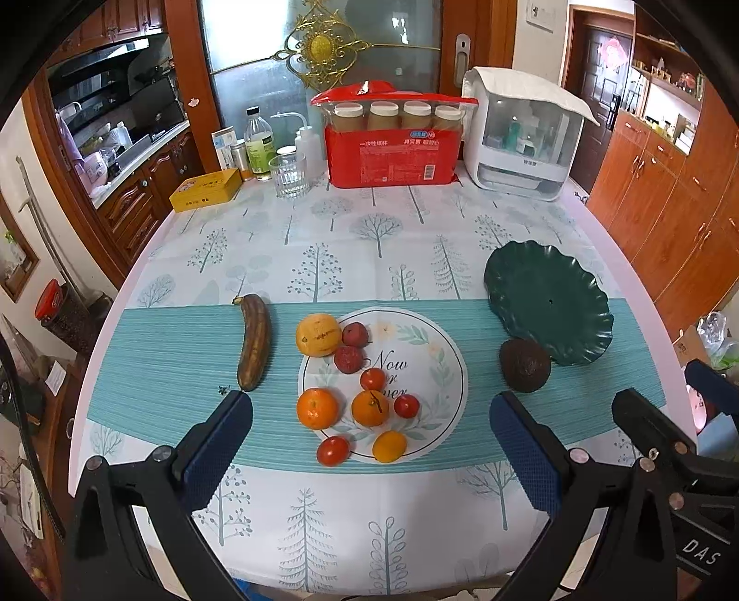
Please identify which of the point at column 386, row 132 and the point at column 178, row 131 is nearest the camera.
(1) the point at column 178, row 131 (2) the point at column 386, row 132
2
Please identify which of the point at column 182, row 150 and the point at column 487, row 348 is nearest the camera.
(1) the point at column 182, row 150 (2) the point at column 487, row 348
2
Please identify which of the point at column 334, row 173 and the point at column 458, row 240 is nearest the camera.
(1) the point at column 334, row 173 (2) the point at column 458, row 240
2
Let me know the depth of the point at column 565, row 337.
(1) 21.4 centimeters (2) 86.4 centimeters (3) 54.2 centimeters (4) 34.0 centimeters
4
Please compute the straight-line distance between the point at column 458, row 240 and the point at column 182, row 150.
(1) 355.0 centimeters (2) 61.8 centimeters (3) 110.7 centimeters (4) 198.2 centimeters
4
